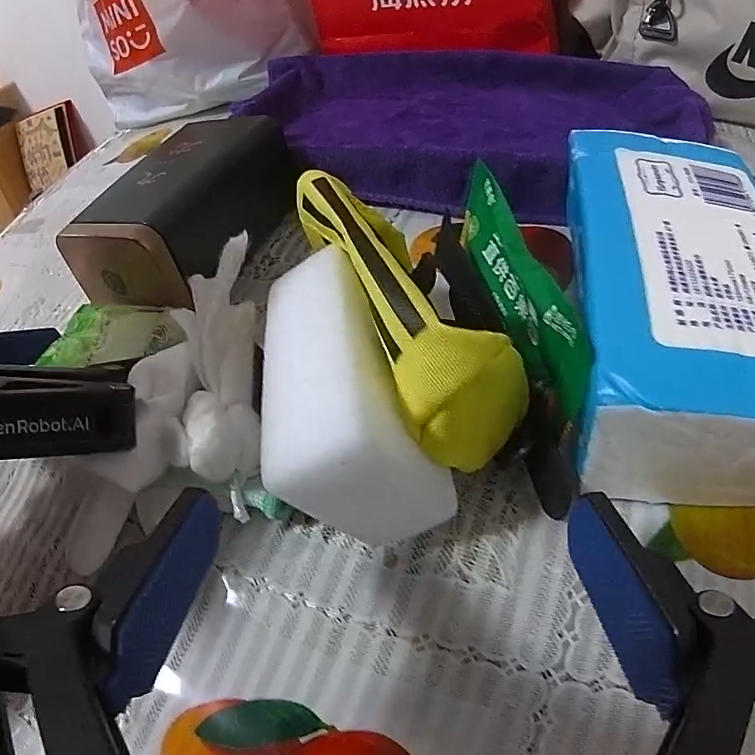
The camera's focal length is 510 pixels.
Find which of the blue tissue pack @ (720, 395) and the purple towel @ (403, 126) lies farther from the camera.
Looks like the purple towel.
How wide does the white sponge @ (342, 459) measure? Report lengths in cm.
3.7 cm, roughly.
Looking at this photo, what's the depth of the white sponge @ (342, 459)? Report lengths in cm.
About 11.2 cm.
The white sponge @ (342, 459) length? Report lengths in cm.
Somewhere around 8.4 cm.
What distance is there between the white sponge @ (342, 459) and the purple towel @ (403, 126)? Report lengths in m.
I get 0.315 m.
